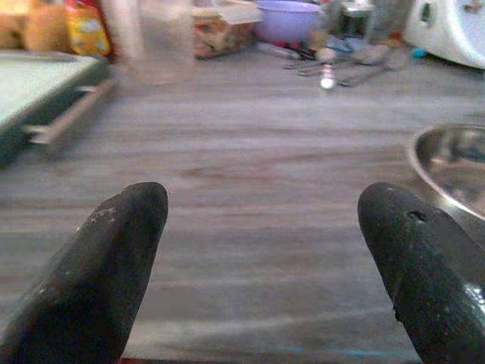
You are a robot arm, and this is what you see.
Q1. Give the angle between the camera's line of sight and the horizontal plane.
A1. 37°.

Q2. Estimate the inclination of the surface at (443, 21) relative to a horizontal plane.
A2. 77°.

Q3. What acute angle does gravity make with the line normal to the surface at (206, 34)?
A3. 85°.

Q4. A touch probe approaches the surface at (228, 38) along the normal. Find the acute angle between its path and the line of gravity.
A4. 62°.

